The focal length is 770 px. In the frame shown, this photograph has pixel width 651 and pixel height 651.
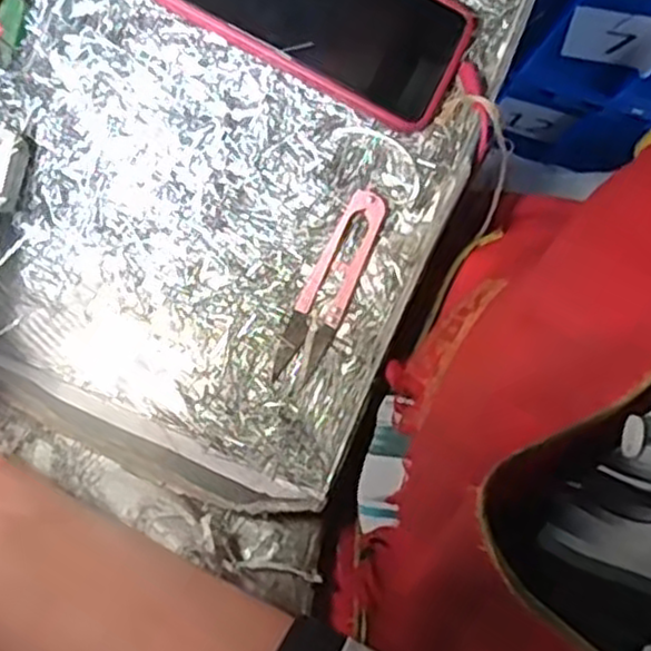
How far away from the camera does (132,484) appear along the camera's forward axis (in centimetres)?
34.0

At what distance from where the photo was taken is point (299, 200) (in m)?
0.384

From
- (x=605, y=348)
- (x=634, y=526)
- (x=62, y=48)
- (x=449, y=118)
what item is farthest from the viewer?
(x=449, y=118)

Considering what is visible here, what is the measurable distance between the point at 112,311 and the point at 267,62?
0.148 meters

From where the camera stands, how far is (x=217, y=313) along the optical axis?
0.374 m

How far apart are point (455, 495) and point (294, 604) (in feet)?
0.353

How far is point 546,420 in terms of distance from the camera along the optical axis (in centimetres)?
27.3

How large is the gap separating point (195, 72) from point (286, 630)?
10.04 inches

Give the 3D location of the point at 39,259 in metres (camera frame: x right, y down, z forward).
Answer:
(-0.139, -0.032, 0.362)

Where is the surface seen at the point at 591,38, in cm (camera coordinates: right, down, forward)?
(27.2, -29.5, 78.6)

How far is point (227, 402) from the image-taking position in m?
0.370

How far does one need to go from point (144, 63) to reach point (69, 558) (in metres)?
0.233

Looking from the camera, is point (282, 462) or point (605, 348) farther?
point (282, 462)

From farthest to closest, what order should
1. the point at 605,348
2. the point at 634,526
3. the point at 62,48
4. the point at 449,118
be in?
the point at 449,118 → the point at 62,48 → the point at 605,348 → the point at 634,526

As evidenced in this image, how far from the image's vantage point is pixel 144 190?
36.5 centimetres

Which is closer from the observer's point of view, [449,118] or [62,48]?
[62,48]

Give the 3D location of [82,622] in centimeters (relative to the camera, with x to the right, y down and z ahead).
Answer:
(-7.6, 9.2, 24.4)

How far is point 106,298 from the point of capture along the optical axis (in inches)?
14.50

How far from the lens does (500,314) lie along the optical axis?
324 millimetres

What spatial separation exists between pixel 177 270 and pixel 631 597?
0.778 feet

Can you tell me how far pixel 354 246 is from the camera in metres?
0.386

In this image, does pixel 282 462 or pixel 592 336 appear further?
pixel 282 462

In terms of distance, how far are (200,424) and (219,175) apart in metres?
0.122
